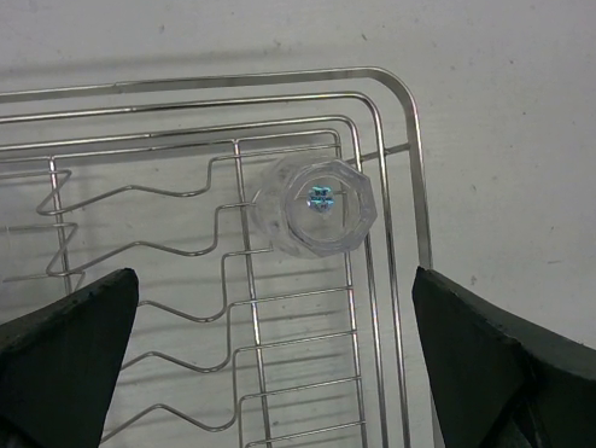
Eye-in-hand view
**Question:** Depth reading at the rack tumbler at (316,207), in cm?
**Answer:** 22.3

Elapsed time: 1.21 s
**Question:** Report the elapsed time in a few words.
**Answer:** 1.21 s

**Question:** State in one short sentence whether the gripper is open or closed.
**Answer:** The gripper is open.

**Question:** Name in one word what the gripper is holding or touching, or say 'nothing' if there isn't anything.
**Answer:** Nothing

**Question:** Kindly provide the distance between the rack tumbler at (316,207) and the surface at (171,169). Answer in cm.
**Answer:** 12.9

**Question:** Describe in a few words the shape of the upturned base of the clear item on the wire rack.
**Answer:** Octagonal, with a round center

